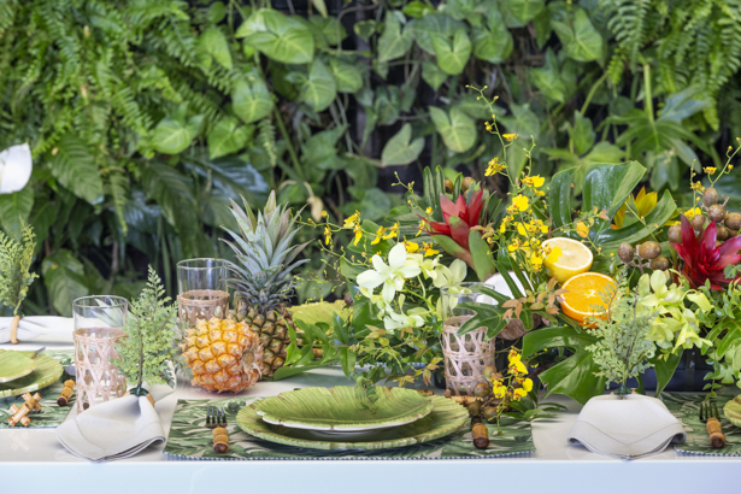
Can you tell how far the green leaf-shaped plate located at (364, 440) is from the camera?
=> Depth: 4.2 ft.
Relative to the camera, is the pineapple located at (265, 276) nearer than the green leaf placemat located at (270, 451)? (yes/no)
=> no
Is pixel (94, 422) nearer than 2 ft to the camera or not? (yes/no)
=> no
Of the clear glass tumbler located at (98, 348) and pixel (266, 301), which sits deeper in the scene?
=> pixel (266, 301)
